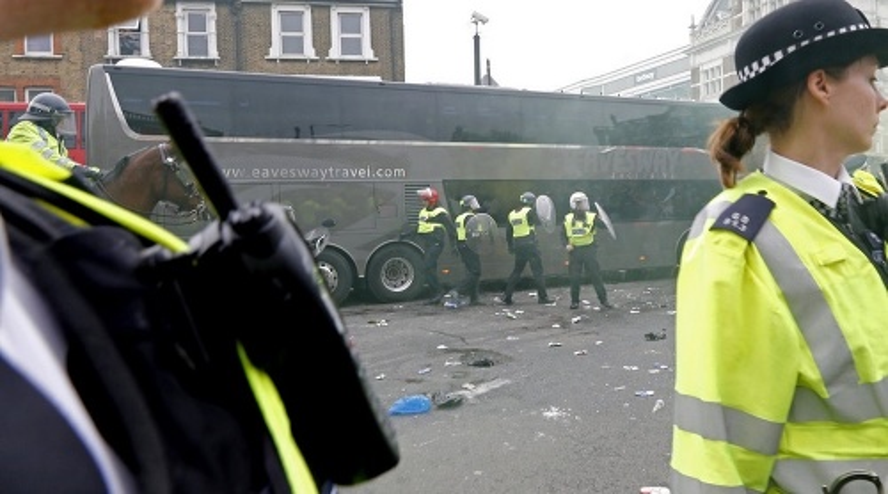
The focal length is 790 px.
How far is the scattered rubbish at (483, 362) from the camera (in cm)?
826.6
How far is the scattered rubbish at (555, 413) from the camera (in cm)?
625.6
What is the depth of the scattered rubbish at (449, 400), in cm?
659.0
